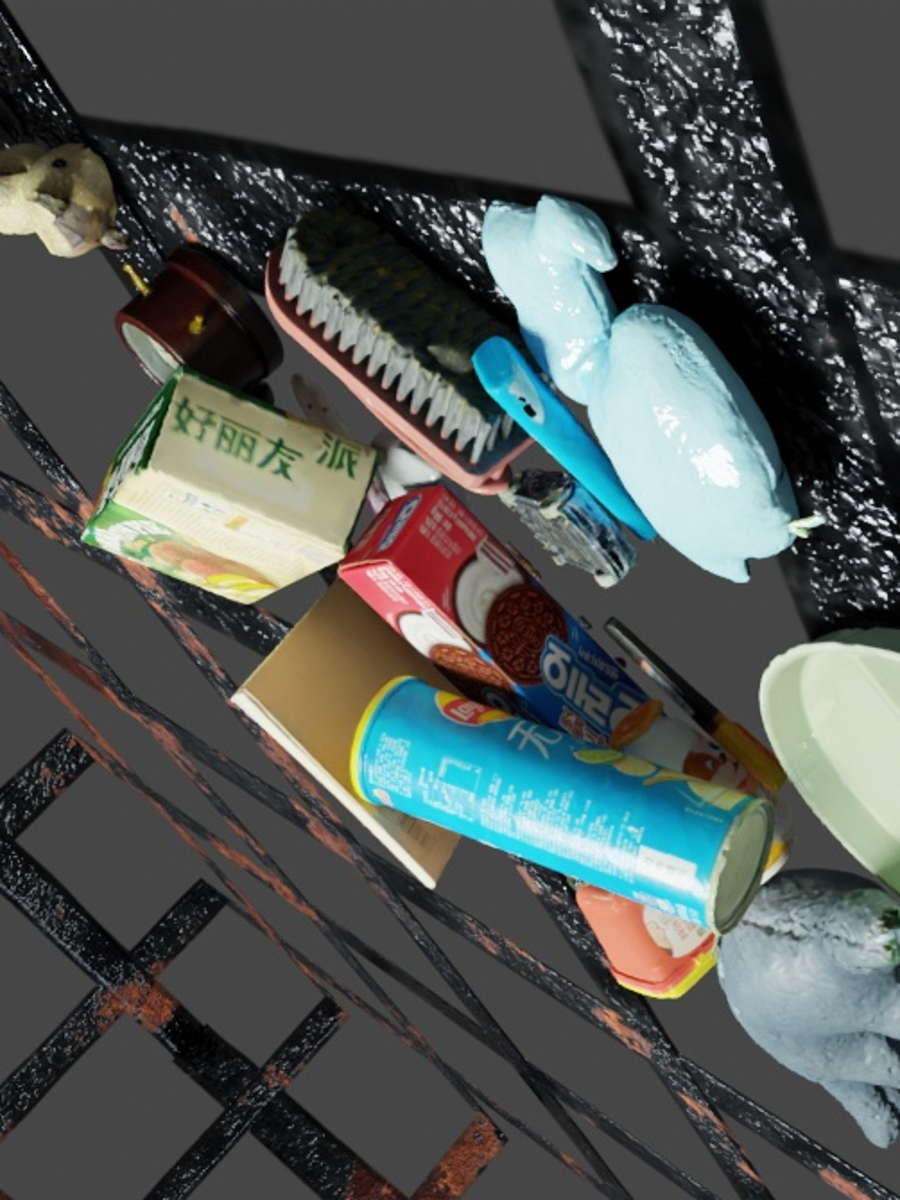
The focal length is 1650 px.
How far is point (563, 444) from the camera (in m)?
0.670
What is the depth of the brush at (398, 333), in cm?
71.8
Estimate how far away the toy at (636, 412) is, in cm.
60.8
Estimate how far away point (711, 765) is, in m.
0.836
